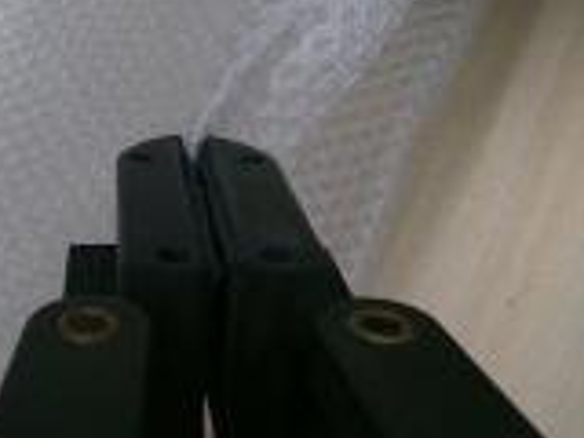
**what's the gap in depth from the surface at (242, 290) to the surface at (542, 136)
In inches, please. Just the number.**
3.5

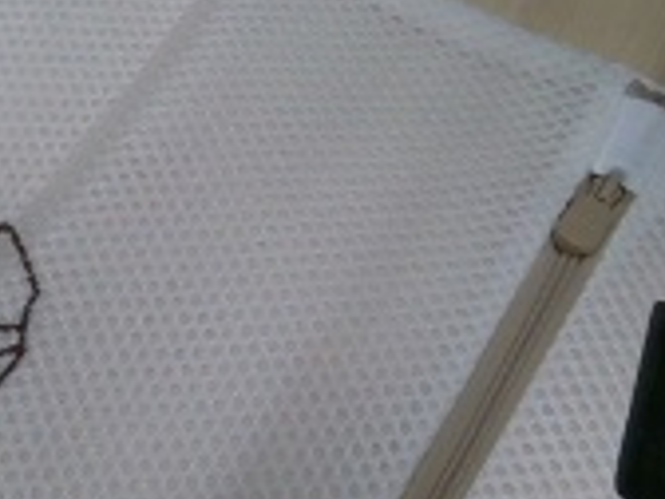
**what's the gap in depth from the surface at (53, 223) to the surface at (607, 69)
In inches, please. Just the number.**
2.0

